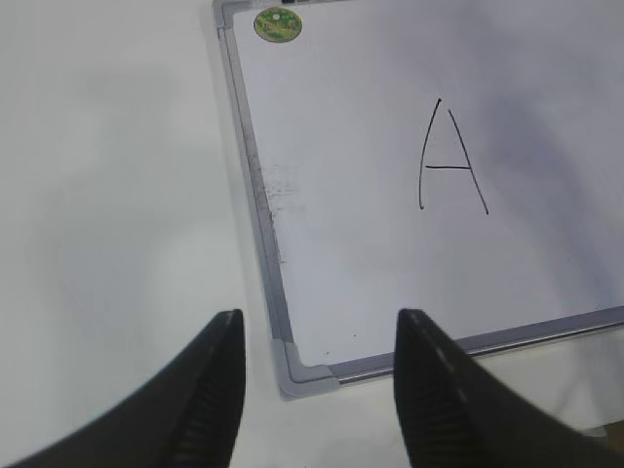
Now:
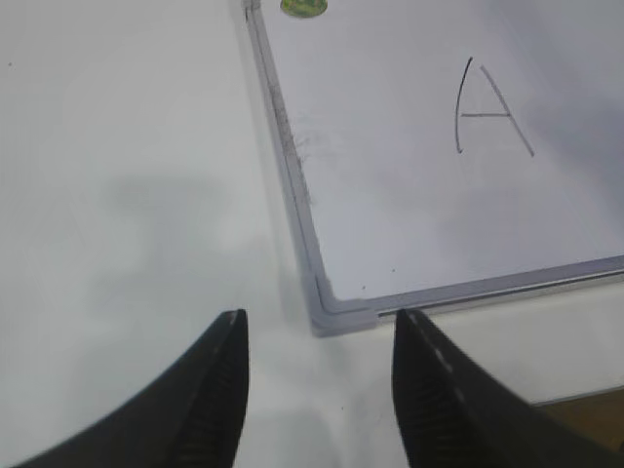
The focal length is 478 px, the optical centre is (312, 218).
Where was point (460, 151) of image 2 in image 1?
[422, 207]
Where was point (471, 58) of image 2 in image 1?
[439, 100]
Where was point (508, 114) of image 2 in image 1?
[469, 167]
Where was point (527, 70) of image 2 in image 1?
[491, 117]
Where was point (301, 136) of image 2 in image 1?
[272, 187]
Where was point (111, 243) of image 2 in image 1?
[88, 304]
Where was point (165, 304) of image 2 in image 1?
[143, 370]
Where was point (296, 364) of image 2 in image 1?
[266, 428]
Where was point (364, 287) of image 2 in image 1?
[328, 352]
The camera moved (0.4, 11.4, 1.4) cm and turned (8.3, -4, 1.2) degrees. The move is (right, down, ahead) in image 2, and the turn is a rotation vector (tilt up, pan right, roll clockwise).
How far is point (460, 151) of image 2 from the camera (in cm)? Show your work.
Same point in image 1: (422, 207)
Lens distortion: small
Without the rotation = (422, 207) rotated by (-8.3, 4, -1.2) degrees = (459, 274)
Shift in y = 274 - 151 = 123 px
Pixels from centre = 274 - 218 = 56 px
Depth = (focal length * move down - pixels from centre * move ahead) / shift = (478 * 11.4 - 56 * 1.4) / 123 = (5449.2 - 78.4) / 123 = 5370.8 / 123 = 43.7 cm
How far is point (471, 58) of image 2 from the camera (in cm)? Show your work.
Same point in image 1: (439, 100)
Lens distortion: small
Without the rotation = (439, 100) rotated by (-8.3, 4, -1.2) degrees = (470, 167)
Shift in y = 167 - 58 = 109 px
Pixels from centre = 167 - 218 = -51 px
Depth = (focal length * move down - pixels from centre * move ahead) / shift = (478 * 11.4 - (-51) * 1.4) / 109 = (5449.2 - (-71.4)) / 109 = 5520.6 / 109 = 50.6 cm
